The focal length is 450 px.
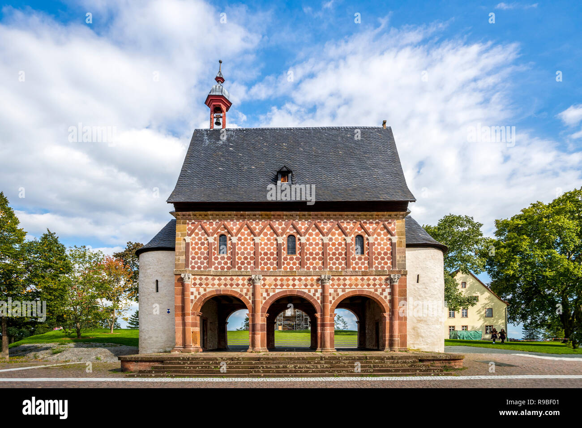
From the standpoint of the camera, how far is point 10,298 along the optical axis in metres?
26.7

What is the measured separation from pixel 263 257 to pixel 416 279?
29.5 ft

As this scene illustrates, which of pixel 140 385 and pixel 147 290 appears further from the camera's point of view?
pixel 147 290

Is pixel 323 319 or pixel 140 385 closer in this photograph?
pixel 140 385

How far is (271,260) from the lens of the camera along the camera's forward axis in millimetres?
24906

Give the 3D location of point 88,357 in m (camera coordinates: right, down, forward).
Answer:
(-12.22, 8.64, 26.97)

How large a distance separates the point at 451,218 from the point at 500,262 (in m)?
6.30

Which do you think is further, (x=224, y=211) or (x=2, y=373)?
(x=224, y=211)

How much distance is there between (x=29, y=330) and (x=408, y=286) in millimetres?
37522

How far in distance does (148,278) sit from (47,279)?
269 inches

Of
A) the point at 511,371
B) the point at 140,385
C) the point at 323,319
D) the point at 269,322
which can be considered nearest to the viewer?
the point at 140,385

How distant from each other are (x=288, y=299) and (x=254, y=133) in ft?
37.3

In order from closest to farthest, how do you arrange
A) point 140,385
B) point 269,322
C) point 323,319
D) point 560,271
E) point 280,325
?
1. point 140,385
2. point 323,319
3. point 269,322
4. point 560,271
5. point 280,325

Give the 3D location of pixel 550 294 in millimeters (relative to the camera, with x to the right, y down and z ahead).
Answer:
(23037, 7136, 39625)

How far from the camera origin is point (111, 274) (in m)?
45.1

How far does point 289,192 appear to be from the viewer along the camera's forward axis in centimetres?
2592

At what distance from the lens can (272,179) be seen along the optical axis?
26.8m

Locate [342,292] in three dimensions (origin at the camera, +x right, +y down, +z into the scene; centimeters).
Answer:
(284, 432, 2453)

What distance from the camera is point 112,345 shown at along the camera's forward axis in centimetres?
3148

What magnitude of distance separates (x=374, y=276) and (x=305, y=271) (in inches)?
148

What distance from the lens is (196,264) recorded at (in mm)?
24875

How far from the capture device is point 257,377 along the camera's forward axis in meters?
18.2

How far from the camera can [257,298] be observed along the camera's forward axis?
2423cm
